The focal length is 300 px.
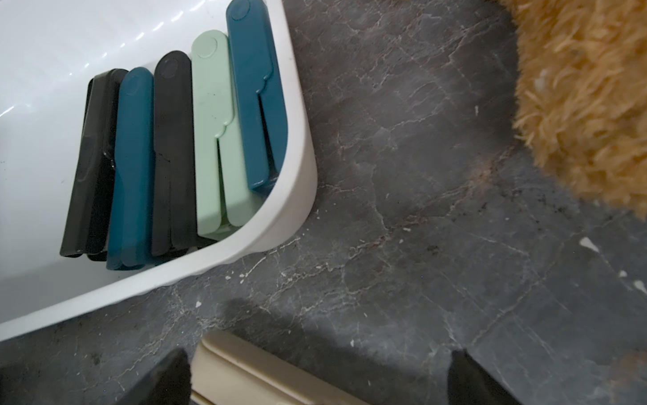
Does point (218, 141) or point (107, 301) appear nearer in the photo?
point (107, 301)

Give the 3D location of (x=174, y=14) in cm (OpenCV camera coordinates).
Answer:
(-13.2, -15.5, 25.8)

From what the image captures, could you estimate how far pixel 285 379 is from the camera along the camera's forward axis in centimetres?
15.8

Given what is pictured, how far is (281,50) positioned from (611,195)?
0.132 m

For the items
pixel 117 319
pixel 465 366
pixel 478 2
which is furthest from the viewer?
pixel 117 319

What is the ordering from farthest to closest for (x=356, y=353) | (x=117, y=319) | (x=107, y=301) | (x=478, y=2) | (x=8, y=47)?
(x=8, y=47)
(x=117, y=319)
(x=478, y=2)
(x=356, y=353)
(x=107, y=301)

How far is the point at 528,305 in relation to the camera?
15.1cm

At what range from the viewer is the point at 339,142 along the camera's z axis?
0.659 ft

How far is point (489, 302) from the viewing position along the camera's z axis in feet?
0.512

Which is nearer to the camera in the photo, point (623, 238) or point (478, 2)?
point (623, 238)

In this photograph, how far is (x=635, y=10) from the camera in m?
0.080

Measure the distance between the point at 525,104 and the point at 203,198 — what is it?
17.0 cm

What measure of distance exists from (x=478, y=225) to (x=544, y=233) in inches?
1.22

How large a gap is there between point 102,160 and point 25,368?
0.543ft

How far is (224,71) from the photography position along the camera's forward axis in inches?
8.03

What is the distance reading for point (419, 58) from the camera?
198 millimetres

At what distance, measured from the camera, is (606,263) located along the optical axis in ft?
0.478

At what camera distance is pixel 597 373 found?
138mm

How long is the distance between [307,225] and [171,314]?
4.37 inches

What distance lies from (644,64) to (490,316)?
0.117m

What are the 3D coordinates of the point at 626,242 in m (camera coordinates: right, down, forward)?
(0.146, 0.018, 0.145)

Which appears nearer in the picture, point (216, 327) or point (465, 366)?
point (465, 366)

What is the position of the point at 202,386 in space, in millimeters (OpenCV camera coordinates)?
(-63, 89, 158)
